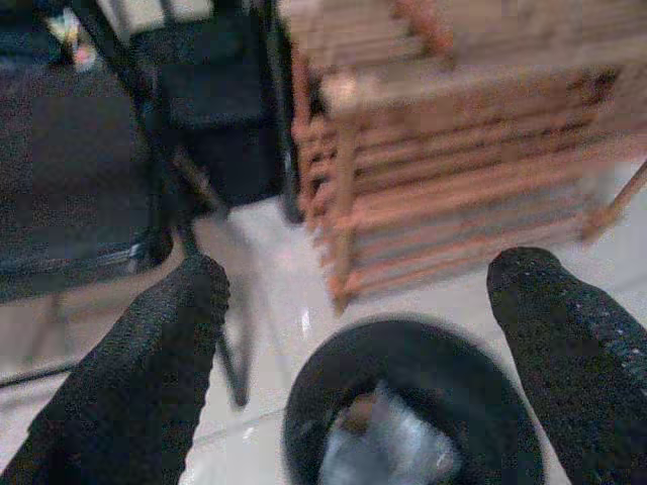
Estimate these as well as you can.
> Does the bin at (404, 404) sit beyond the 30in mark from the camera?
no
